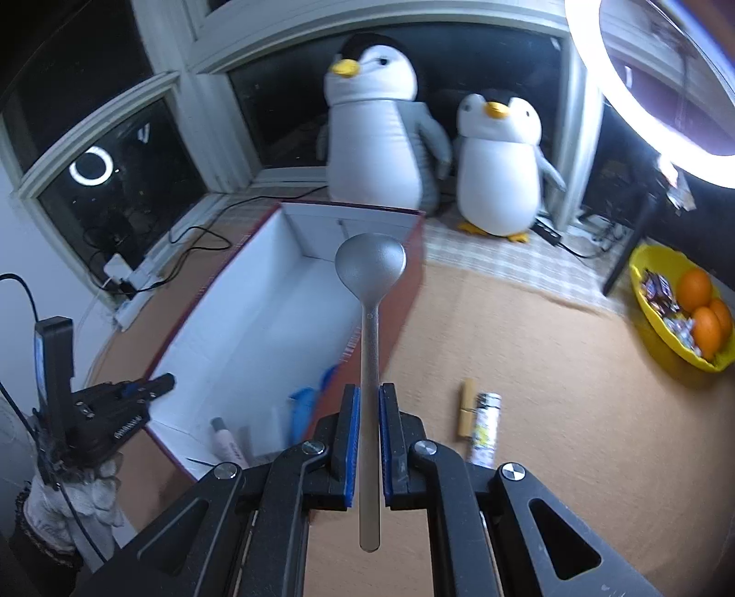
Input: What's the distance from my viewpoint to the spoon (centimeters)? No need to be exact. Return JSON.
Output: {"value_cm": 13}
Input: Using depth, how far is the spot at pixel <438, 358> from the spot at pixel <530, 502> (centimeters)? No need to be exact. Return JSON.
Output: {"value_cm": 24}
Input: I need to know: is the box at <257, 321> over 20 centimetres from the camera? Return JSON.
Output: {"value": true}
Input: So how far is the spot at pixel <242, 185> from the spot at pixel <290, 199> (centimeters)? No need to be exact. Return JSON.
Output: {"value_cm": 40}
